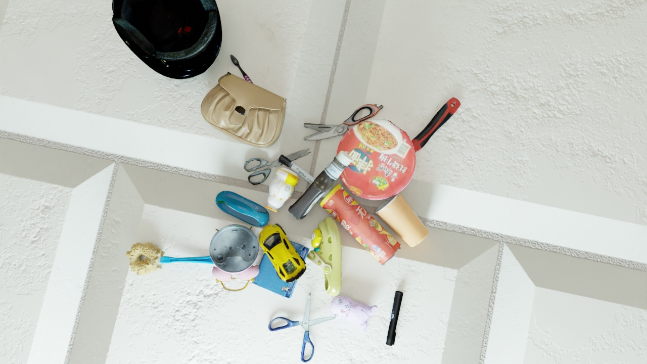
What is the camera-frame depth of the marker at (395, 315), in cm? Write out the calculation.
Opposite edges: (399, 290), (389, 346)
Actual size across the line of sight ≈ 13.6 cm
Apparent size = √((399 − 389)² + (346 − 290)²) = 57 px
Focal length ≈ 460 px
Depth = focal length × actual size ÷ apparent size = 460 × 13.6 ÷ 57 = 109.8 cm
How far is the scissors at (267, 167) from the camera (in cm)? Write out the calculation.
Opposite edges: (243, 164), (309, 153)
Actual size across the line of sight ≈ 17.0 cm
Apparent size = √((309 − 243)² + (164 − 153)²) = 67 px
Depth = focal length × actual size ÷ apparent size = 460 × 17.0 ÷ 67 = 116.7 cm
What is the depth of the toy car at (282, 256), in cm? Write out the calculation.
Opposite edges: (265, 226), (298, 279)
Actual size across the line of sight ≈ 14.8 cm
Apparent size = √((298 − 265)² + (279 − 226)²) = 62 px
Depth = focal length × actual size ÷ apparent size = 460 × 14.8 ÷ 62 = 109.8 cm
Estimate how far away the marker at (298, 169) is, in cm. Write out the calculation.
Opposite edges: (279, 156), (313, 182)
Actual size across the line of sight ≈ 10.7 cm
Apparent size = √((313 − 279)² + (182 − 156)²) = 43 px
Depth = focal length × actual size ÷ apparent size = 460 × 10.7 ÷ 43 = 114.5 cm
